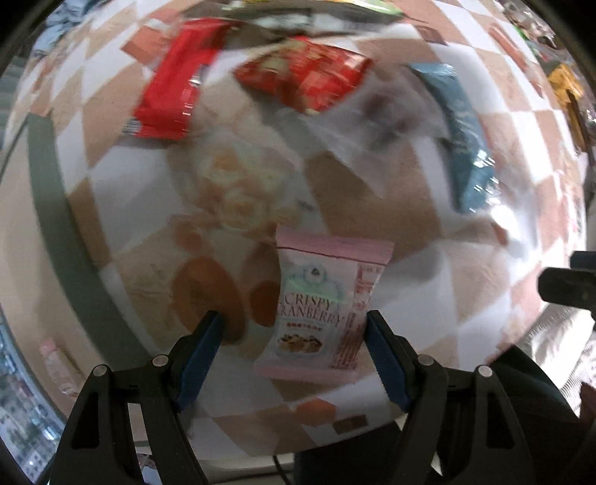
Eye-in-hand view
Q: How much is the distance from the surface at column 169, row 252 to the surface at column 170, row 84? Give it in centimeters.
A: 9.3 cm
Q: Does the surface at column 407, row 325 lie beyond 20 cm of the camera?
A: No
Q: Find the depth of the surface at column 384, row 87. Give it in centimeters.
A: 9.0 cm
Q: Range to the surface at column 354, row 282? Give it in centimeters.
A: 9.8 cm
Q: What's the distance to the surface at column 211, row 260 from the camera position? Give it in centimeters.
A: 11.0 cm
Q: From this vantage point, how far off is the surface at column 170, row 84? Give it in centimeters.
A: 8.5 cm
